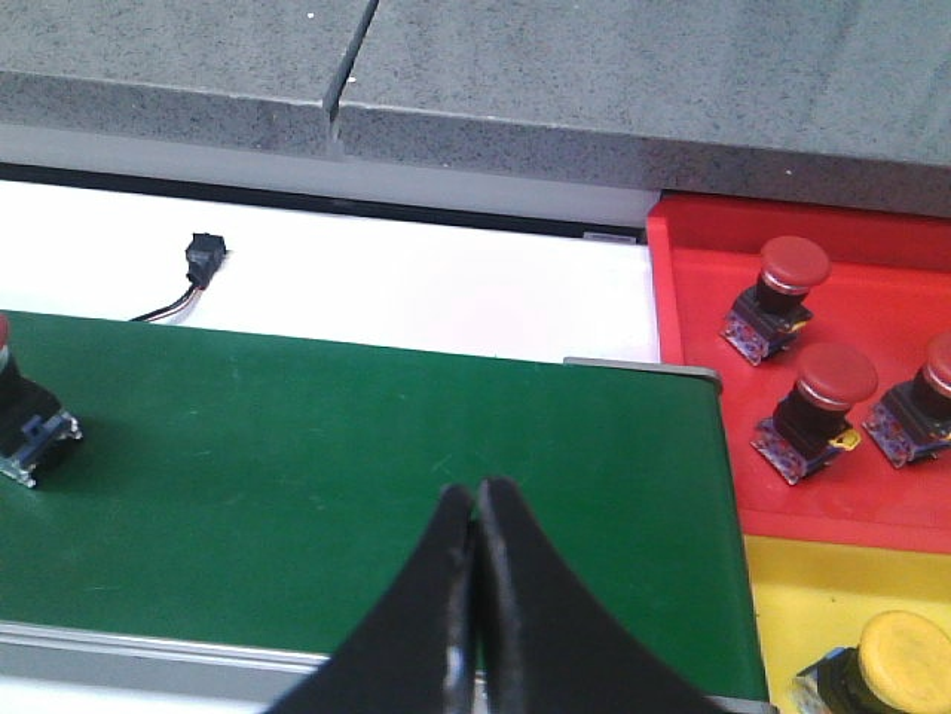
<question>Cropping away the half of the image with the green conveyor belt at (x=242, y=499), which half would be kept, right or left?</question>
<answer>right</answer>
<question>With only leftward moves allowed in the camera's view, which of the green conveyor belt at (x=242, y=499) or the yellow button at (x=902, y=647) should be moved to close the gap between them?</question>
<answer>the yellow button</answer>
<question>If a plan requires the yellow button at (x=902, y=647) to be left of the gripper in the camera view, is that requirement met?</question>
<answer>no</answer>
